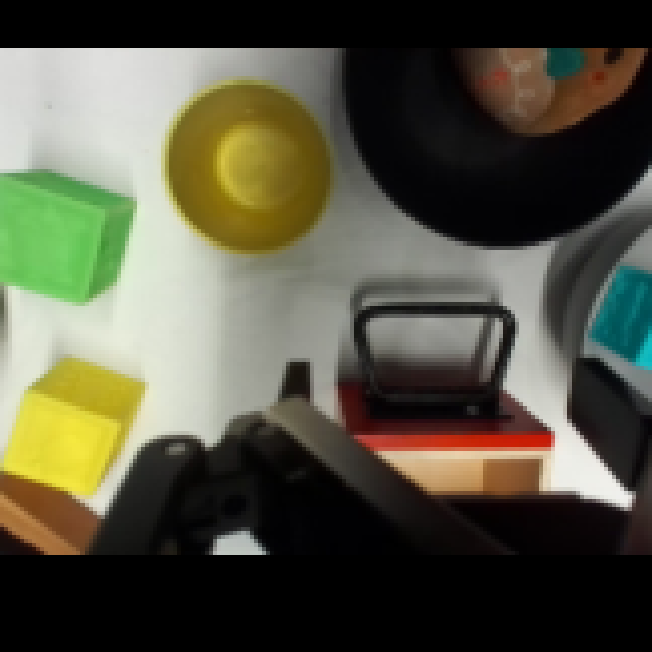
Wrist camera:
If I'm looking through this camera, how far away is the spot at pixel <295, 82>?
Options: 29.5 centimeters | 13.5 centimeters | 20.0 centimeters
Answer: 29.5 centimeters
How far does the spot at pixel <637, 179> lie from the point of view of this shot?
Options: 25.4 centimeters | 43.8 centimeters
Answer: 25.4 centimeters
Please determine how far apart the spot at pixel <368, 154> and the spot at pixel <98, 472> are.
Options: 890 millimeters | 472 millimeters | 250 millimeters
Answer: 250 millimeters
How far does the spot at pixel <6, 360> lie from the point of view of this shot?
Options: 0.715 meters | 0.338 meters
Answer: 0.338 meters
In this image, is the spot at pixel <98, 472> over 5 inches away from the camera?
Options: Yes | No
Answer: Yes
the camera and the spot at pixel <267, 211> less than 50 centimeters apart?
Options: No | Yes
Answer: Yes
